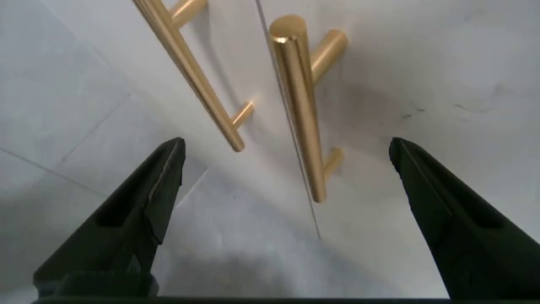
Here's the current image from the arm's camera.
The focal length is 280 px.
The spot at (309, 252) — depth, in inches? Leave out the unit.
26.5
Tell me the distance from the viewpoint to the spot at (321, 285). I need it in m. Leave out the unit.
0.636
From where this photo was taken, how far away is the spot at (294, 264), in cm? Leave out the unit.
67.3
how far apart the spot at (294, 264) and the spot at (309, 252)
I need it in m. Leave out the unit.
0.047
